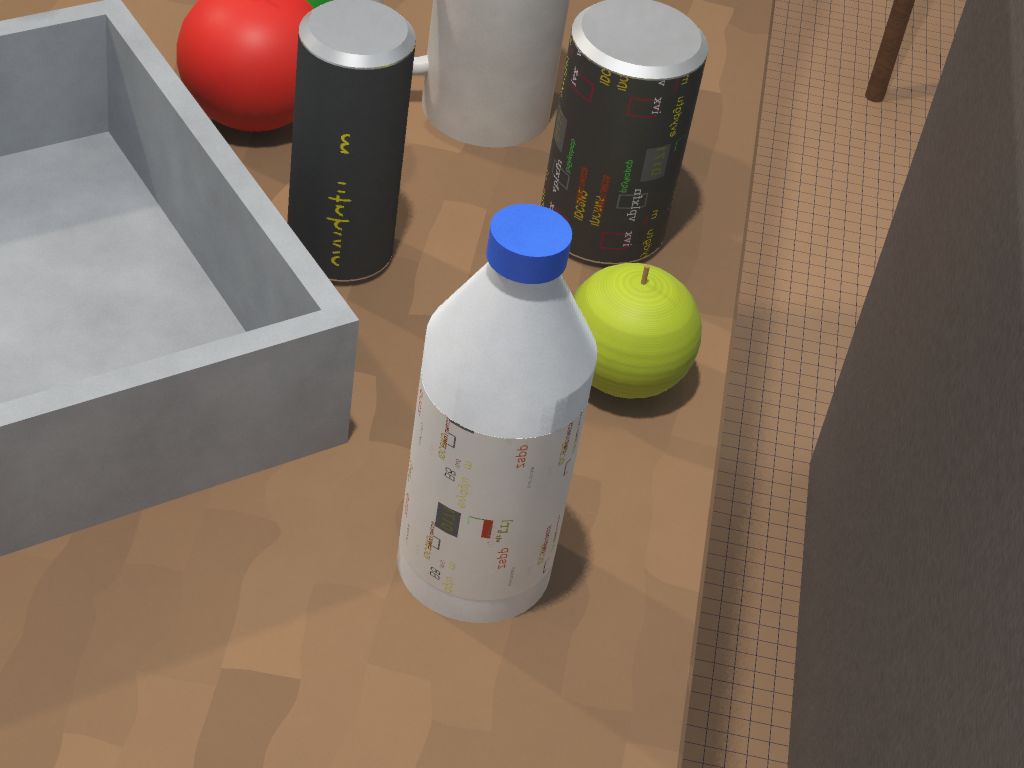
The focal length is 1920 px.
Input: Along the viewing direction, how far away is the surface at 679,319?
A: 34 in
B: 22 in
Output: A
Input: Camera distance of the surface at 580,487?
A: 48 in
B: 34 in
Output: B
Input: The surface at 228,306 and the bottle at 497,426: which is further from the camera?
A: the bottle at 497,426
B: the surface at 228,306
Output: B
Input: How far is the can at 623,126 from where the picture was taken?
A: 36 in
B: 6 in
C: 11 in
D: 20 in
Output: A
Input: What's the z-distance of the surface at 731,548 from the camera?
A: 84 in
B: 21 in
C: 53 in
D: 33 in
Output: A
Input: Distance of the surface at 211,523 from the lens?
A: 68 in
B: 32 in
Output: B
